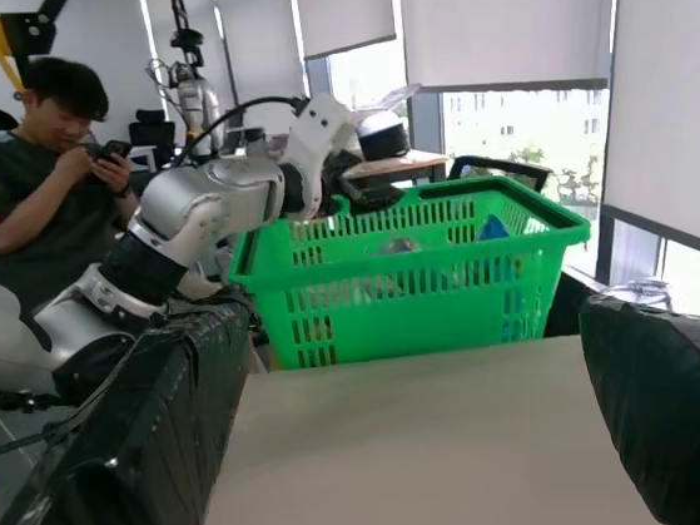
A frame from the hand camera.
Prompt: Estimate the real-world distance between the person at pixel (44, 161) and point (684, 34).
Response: approximately 51.3 inches

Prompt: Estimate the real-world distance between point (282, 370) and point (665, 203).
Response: approximately 33.9 inches

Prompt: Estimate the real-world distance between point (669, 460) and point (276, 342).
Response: approximately 20.2 inches

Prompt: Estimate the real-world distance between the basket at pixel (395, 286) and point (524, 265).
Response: approximately 5.7 inches

